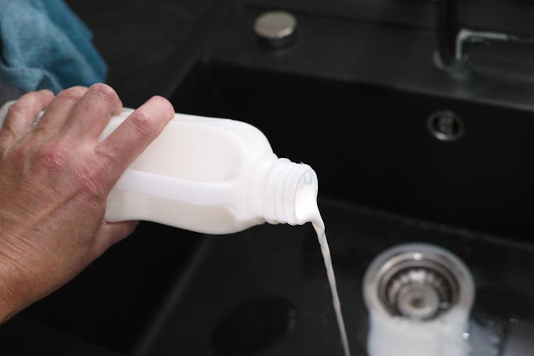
quick check: the drain strainer seen at <416, 282> or the bottle opening seen at <307, 197> closer to cam? Format: JSON
=> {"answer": "bottle opening"}
I'd like to know the distance between the bottle opening seen at <307, 197> and the drain strainer seen at <416, 282>. (in inches) Format: JSON
=> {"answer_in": 10.4}
How far back from the lens is the bottle neck seen at <290, 193>? (in inches) Format: JSON
=> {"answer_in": 24.5}
Say the depth of the spot at <185, 190>. (in inches) Format: JSON
=> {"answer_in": 25.5}
Depth estimate for the spot at <405, 180>, please. (in inches) Format: JSON
=> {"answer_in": 35.0}
What is the distance between the camera and the spot at <53, 221>? (in inches) Format: JSON
=> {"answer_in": 25.4}
depth of the spot at <421, 76>
(in inches) Format: JSON
=> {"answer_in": 31.4}
